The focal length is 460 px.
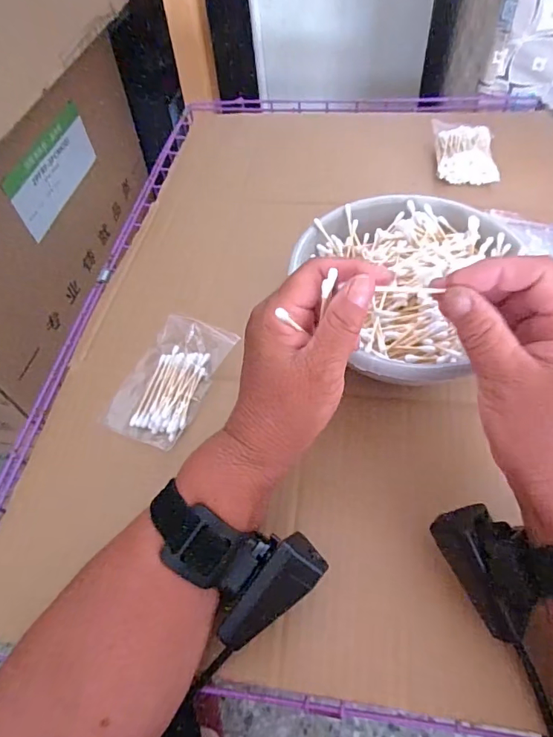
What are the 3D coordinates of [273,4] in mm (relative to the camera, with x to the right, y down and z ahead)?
(-5, -655, 825)

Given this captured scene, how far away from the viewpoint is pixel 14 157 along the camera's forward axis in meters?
0.757

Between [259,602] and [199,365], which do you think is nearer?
[259,602]

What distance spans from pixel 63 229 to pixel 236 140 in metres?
0.462

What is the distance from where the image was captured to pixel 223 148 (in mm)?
605

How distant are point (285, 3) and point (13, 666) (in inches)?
39.76

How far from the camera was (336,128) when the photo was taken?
2.001 feet

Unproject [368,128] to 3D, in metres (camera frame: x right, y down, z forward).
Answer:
(0.119, -0.312, 0.597)

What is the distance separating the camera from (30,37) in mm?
710

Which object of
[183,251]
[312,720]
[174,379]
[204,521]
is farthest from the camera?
[312,720]

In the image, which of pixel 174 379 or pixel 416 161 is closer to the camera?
pixel 174 379

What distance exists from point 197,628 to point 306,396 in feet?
0.481

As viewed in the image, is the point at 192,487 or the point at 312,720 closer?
the point at 192,487

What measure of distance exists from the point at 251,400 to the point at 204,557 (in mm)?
91

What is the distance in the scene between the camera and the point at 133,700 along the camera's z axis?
0.238 meters

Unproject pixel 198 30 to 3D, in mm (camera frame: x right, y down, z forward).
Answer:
(-165, -718, 977)

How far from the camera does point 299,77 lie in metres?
0.911

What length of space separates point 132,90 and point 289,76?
1.441 feet

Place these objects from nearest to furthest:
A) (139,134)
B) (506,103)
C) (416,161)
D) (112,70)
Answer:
1. (416,161)
2. (506,103)
3. (112,70)
4. (139,134)

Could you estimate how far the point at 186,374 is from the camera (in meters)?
0.384

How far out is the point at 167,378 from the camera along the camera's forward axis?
38.3 centimetres

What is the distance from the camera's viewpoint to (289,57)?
887mm

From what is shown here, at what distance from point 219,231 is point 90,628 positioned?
40.3 cm
